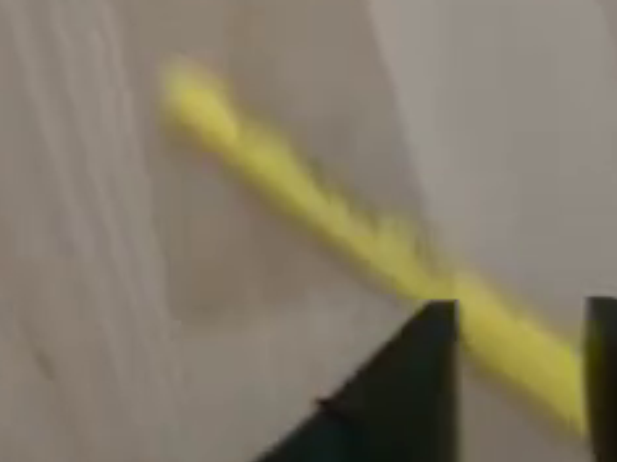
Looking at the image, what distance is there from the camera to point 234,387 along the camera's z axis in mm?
149

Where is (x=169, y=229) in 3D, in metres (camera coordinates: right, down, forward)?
(-0.024, 0.000, 0.156)

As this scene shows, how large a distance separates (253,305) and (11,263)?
1.67 inches

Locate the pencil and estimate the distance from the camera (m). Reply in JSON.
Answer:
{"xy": [303, 198], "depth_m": 0.155}

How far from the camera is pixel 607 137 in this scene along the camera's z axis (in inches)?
6.05

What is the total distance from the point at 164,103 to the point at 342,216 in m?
0.04

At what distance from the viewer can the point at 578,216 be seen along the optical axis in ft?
0.49

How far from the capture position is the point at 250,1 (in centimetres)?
16.4

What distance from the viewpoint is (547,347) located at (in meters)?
0.15

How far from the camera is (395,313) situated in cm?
15.0

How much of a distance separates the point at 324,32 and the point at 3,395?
85 millimetres

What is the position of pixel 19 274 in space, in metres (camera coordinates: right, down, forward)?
(-0.049, 0.007, 0.156)

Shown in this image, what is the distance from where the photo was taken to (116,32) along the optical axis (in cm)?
16.4

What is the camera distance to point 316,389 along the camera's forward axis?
0.15 meters
